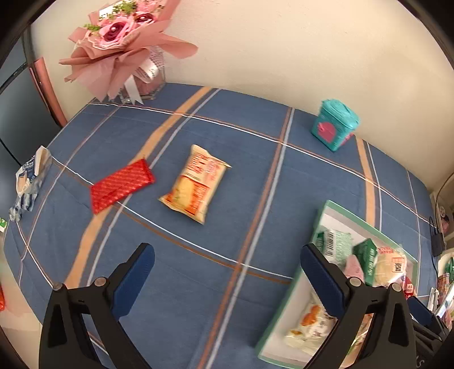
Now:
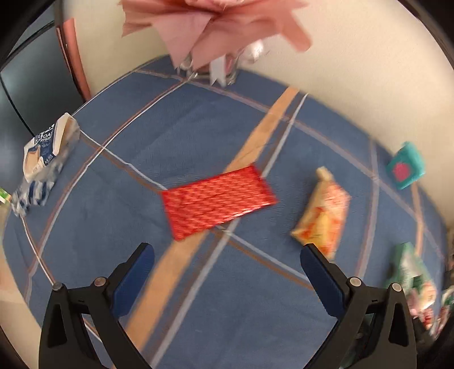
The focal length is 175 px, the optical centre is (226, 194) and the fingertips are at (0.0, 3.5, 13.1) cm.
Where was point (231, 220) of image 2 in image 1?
[125, 196]
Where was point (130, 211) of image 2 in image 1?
[75, 202]
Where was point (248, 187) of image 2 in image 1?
[137, 173]
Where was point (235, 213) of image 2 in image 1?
[126, 191]
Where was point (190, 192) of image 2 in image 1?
[104, 183]
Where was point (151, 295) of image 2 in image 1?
[81, 252]
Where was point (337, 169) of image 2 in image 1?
[228, 143]
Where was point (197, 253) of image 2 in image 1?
[105, 220]
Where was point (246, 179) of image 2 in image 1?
[137, 168]
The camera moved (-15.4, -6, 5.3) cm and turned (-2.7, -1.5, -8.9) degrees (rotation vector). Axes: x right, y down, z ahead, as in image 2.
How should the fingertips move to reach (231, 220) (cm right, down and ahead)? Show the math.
Match in image 1: (125, 196)
Lens distortion: too large to triangulate
Estimated depth ≈ 19.2 cm
Right of the camera = (x - centre x) · depth / focal length = (231 - 226) · 19.2 / 175 = 0.5 cm
Down from the camera = (y - centre y) · depth / focal length = (220 - 194) · 19.2 / 175 = 2.9 cm
Offset = (right, down, depth) - fingertips = (0.5, 2.9, 19.2) - (0.0, 3.5, 13.1) = (0.5, -0.6, 6.1) cm
Would the fingertips close on that exact spot? no
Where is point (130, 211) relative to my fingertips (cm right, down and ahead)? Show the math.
Match in image 1: (75, 202)
Lens distortion: too large to triangulate
Estimated depth ≈ 18.2 cm
Right of the camera ≈ -11.2 cm
Down from the camera ≈ 1.9 cm
Offset = (right, down, depth) - fingertips = (-11.2, 1.9, 18.2) - (0.0, 3.5, 13.1) = (-11.2, -1.6, 5.1) cm
Would the fingertips close on that exact spot? no
